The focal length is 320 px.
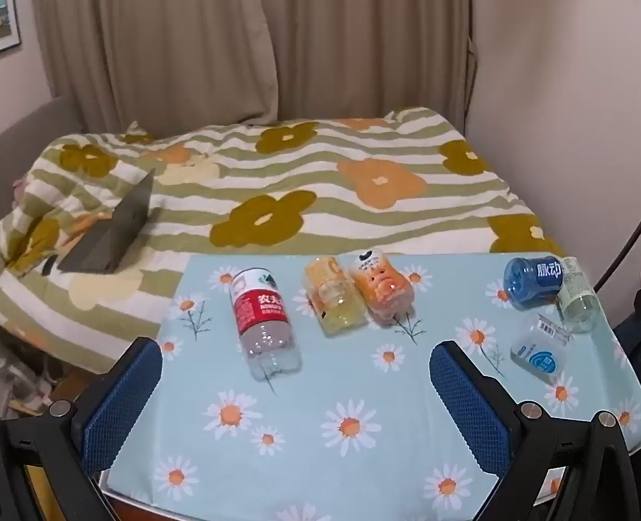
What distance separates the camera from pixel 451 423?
307 millimetres

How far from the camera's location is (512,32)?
849mm

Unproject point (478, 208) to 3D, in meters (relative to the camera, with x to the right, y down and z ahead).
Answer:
(0.442, -0.140, 0.806)

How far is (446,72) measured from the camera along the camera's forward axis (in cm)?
131.7

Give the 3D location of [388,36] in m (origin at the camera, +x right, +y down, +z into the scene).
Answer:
(0.355, -1.091, 1.262)

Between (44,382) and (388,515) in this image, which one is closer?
(388,515)

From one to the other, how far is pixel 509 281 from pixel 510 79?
1056 mm

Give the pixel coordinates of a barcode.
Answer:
[547,328]

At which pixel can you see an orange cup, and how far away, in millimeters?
(379, 284), 392 millimeters

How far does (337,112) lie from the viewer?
4.967 ft

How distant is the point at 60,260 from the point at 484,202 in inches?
51.74

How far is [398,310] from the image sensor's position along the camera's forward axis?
40.4 cm

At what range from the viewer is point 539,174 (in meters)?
0.94

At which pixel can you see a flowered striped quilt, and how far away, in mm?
(300,181), 965 mm

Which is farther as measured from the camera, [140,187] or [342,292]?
[140,187]

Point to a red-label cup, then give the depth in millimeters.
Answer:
[262, 318], 352 millimeters

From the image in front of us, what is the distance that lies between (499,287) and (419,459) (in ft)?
0.97

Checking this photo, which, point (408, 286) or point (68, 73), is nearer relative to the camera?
point (408, 286)

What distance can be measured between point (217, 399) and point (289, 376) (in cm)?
9.1

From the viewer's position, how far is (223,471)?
0.894 feet

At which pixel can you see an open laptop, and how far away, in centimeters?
(113,238), 69.4 centimeters

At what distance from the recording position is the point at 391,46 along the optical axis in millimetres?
1300

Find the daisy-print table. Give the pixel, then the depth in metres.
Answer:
[300,450], 0.295 metres
